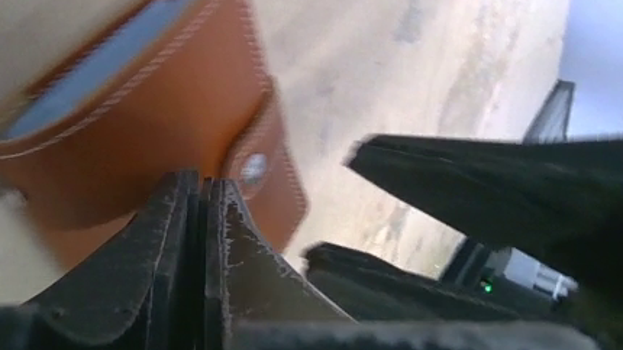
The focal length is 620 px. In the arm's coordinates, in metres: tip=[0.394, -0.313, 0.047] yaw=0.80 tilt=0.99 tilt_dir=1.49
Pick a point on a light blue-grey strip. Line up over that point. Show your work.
Light blue-grey strip: pixel (97, 62)
Where the gripper would land: (110, 151)
Error right in the image ≈ -0.011 m
Error up in the image ≈ 0.028 m
Image right, in the arm's axes = (cos(yaw), sin(yaw)) = (cos(0.80), sin(0.80)) = (0.697, 0.717)
Image up, in the arm's axes = (-sin(yaw), cos(yaw)) = (-0.717, 0.697)
Move = error right × image right + error up × image up = -0.011 × (0.697, 0.717) + 0.028 × (-0.717, 0.697) = (-0.028, 0.012) m
New position = tip + move = (0.394, -0.313) + (-0.028, 0.012) = (0.366, -0.301) m
Distance to move = √((-0.028)² + 0.012²) = 0.030 m
Lined up before moving (within 0.02 m)? 0.030 ≥ 0.02, so no
